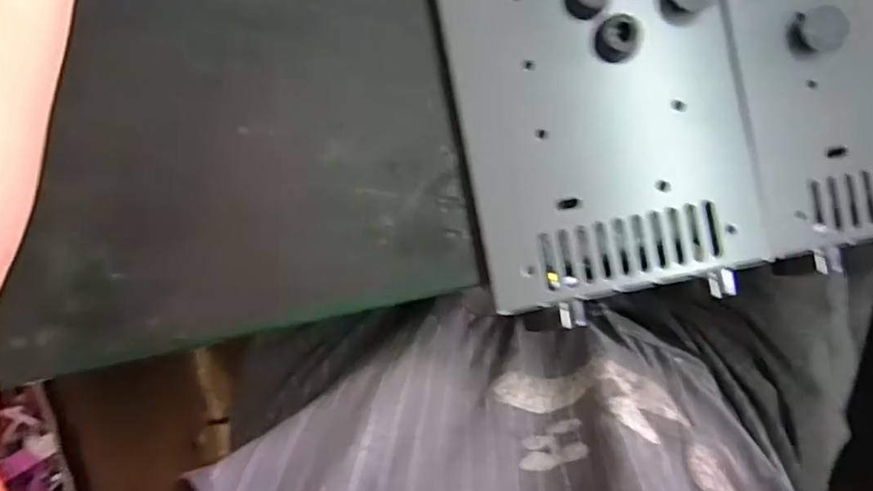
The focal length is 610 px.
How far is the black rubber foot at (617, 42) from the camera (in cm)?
31.6
